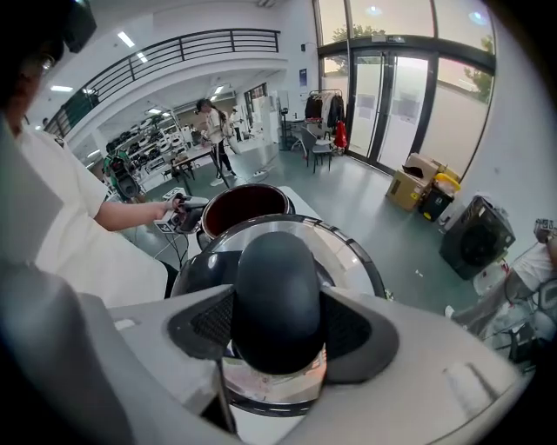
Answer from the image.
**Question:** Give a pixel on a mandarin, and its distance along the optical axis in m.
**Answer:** The camera can't see the mandarin from here.

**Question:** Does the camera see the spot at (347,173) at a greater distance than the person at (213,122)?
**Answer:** Yes

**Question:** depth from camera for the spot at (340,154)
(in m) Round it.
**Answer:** The depth is 3.0 metres.

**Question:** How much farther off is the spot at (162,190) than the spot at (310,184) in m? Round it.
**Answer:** I'd say 0.7 metres.

